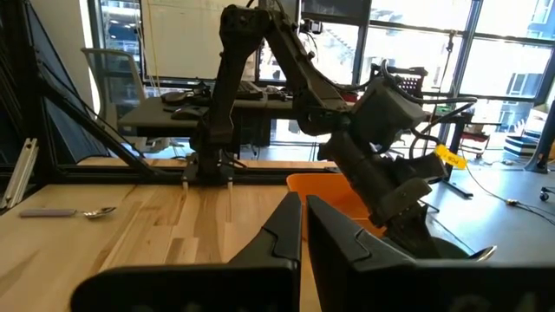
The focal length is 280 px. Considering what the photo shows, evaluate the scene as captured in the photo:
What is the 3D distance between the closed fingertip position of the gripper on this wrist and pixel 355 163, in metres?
0.27

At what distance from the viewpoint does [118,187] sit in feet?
2.13

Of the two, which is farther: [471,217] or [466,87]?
[466,87]

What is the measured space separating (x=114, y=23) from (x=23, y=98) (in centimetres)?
305.2

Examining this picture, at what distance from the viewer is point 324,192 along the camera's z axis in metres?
0.62

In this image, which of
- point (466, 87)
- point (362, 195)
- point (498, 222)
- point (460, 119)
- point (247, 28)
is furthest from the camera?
point (466, 87)

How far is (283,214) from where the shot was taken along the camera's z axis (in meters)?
0.08

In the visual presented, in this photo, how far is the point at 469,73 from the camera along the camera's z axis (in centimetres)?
385.6

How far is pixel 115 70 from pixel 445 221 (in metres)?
2.92

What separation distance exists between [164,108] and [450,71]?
153.65 inches

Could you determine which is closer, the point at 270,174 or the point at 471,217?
the point at 270,174

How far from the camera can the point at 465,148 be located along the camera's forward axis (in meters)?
3.73

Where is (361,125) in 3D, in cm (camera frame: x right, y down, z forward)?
(10.0, -3.9, 36.1)

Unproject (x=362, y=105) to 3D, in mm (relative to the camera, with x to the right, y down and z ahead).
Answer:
(102, -65, 363)

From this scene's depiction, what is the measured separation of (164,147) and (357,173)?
2.06 meters

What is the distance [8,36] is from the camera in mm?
527

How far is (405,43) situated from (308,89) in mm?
3756

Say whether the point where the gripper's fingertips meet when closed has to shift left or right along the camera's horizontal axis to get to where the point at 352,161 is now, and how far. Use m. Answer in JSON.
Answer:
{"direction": "right", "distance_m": 0.081}

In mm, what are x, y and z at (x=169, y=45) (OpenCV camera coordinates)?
(-1167, -1135, 2871)

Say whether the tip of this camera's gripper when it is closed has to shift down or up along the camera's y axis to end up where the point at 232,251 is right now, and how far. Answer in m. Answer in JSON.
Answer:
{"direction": "down", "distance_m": 0.142}

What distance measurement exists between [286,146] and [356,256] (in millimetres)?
3610

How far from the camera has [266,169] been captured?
31.31 inches

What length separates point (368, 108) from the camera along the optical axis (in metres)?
0.35

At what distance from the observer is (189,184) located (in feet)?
2.28

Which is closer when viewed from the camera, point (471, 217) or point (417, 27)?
point (471, 217)

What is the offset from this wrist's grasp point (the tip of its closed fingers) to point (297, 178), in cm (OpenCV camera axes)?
(1.9, 3.0, 48.5)

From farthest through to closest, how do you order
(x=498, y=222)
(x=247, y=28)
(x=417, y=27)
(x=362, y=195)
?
(x=417, y=27), (x=498, y=222), (x=247, y=28), (x=362, y=195)
